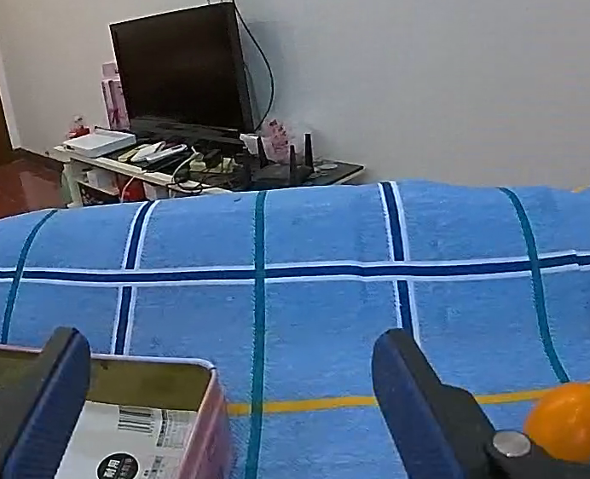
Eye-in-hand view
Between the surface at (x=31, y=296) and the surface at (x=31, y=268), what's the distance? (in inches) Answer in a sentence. I get 0.9 inches.
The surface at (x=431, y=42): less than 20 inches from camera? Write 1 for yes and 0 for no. 0
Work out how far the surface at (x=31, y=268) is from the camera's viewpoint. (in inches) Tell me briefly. Depth: 12.2 inches.
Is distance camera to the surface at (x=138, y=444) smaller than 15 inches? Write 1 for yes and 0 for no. 1
